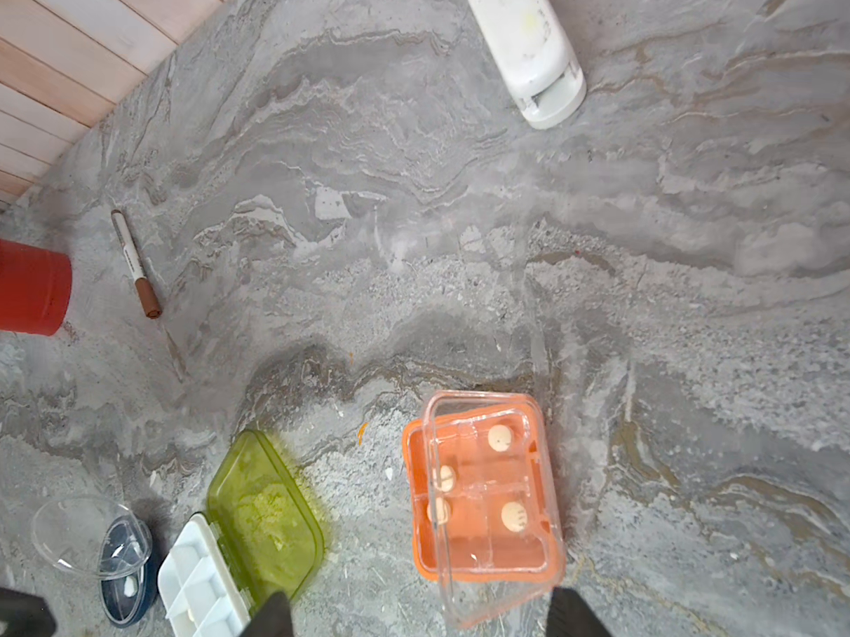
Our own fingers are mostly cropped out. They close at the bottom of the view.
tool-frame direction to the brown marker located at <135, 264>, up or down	down
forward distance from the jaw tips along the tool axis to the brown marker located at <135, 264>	0.349 metres
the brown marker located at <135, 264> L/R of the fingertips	left
